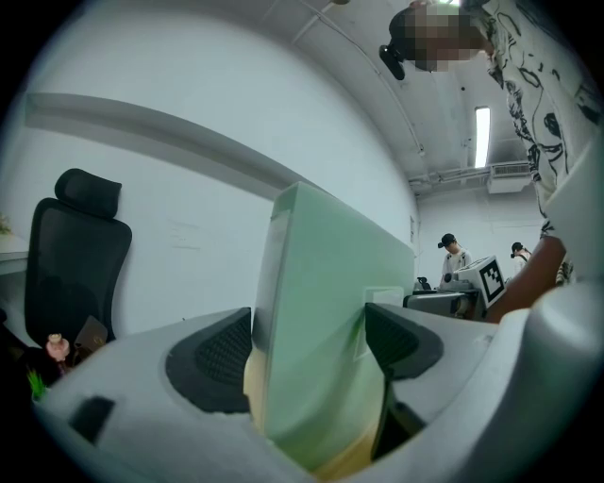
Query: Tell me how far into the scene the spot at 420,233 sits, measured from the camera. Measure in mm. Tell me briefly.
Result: The spot at 420,233 sits 2872mm from the camera.
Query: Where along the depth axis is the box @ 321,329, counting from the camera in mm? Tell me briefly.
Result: The distance from the camera to the box @ 321,329 is 75mm.
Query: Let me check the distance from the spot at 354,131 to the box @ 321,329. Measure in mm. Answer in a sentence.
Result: The Euclidean distance from the spot at 354,131 to the box @ 321,329 measures 1689mm.
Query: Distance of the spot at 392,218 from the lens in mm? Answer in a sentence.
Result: As far as I can tell, the spot at 392,218 is 1685mm from the camera.
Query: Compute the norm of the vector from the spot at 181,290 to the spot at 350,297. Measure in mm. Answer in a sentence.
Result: The real-world distance between the spot at 181,290 and the spot at 350,297 is approximately 759mm.
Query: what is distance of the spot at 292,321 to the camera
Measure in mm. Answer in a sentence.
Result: The z-distance from the camera to the spot at 292,321 is 66mm.
